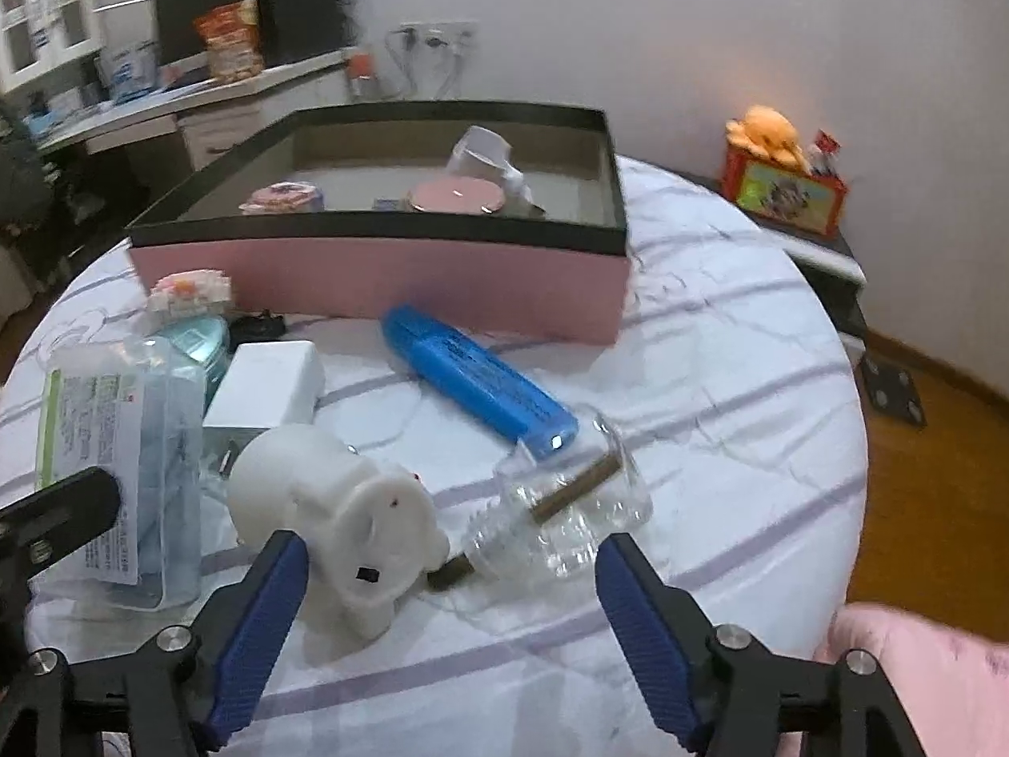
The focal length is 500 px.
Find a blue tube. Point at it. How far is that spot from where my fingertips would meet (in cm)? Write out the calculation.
Where the fingertips would meet: pixel (451, 550), depth ≈ 12.9 cm
Blue tube: pixel (479, 387), depth ≈ 19.0 cm
Ahead = object depth - fingertip depth = 19.0 - 12.9 = 6.1 cm
Right of the fingertips ≈ 1.1 cm
Down from the fingertips ≈ -4.7 cm
Total distance = sqrt(ahead^2 + right^2 + down^2) = sqrt(6.1^2 + 1.1^2 + (-4.7)^2) = 7.8 cm
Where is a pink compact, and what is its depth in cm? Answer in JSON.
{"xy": [456, 194], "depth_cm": 21.4}
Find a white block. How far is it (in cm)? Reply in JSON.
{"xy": [267, 387], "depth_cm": 18.8}
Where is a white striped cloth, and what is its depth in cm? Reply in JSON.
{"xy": [735, 378], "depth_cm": 19.9}
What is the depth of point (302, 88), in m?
1.068
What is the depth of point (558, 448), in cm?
17.6
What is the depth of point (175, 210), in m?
0.274
